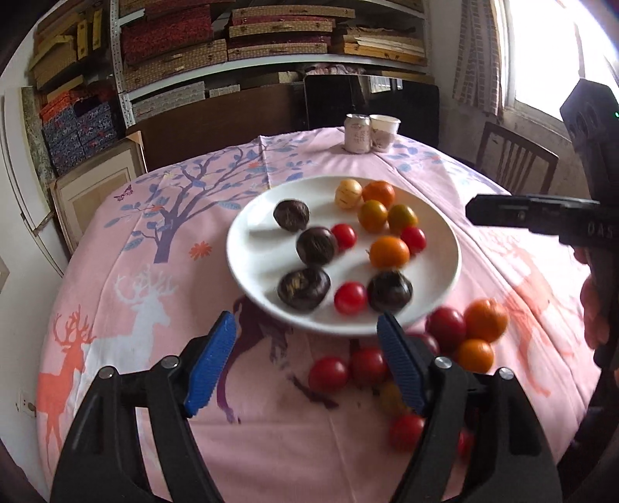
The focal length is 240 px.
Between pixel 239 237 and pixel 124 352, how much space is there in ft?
0.60

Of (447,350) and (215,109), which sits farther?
(215,109)

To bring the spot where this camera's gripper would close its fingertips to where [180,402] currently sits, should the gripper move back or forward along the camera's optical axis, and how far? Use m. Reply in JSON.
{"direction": "back", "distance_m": 0.074}

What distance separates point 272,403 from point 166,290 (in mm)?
175

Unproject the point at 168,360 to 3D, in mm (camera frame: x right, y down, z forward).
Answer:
(-52, 40, 72)

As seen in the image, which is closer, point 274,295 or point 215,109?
point 274,295

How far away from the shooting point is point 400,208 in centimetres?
26.5

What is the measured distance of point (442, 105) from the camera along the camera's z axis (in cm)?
123.4

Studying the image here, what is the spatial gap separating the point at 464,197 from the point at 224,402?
1.496 ft

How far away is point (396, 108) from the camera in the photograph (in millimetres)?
1157

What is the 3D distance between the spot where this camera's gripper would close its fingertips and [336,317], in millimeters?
73

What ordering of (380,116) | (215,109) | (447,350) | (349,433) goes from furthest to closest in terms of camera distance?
(215,109)
(380,116)
(447,350)
(349,433)

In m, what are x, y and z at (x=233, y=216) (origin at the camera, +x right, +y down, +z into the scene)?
(-0.107, -0.056, 0.337)

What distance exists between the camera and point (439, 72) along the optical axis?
3.601 feet

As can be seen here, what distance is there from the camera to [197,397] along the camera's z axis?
65 mm

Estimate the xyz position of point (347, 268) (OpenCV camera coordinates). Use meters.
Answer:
(0.043, 0.014, 0.248)

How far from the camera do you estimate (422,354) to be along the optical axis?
0.261 feet

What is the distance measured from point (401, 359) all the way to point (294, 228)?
0.22m

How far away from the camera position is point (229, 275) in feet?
0.83

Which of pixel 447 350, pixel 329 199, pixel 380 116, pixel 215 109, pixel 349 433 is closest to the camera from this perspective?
pixel 349 433

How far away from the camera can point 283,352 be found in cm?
18.8

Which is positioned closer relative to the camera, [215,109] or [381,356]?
[381,356]

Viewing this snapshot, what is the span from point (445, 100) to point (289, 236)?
1698mm

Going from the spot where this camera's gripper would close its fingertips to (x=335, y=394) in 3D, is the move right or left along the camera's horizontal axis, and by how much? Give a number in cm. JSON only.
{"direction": "right", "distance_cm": 2.2}

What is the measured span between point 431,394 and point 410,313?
13.1 centimetres

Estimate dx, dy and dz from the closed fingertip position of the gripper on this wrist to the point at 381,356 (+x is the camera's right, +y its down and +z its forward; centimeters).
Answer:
(5.4, 3.9, 2.4)

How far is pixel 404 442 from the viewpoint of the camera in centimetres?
10.7
